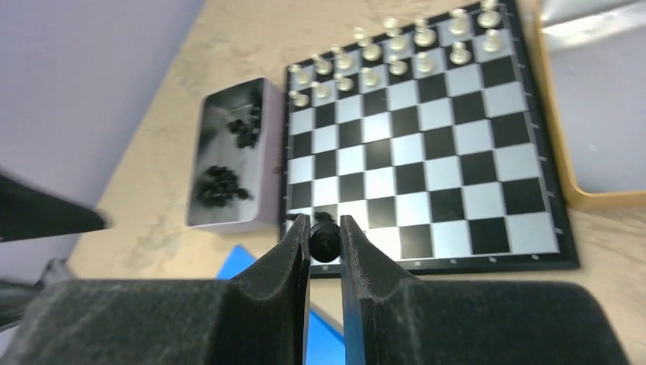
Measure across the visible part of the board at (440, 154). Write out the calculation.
True size ≈ 27.5 cm
Endpoints: (282, 192), (547, 130)
Size in the image = √((547 − 282)² + (192 − 130)²) = 272 px
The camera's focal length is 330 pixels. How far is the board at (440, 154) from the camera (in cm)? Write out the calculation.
Distance = focal length × true size / size in the image = 330 × 27.5 / 272 = 33.4 cm
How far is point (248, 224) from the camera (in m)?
0.377
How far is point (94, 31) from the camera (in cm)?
52.4
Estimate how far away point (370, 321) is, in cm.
4.8
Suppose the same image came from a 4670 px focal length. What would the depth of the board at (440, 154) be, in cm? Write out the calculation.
Distance = focal length × true size / size in the image = 4670 × 27.5 / 272 = 472.2 cm
